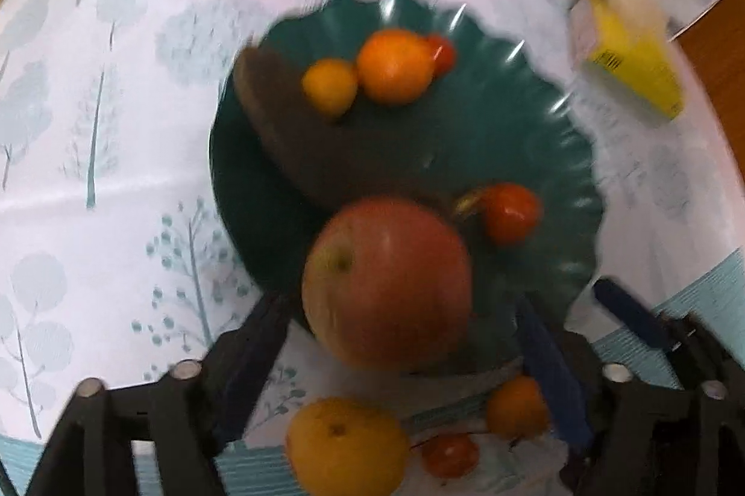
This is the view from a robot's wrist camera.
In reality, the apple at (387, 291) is 0.062 meters wide.
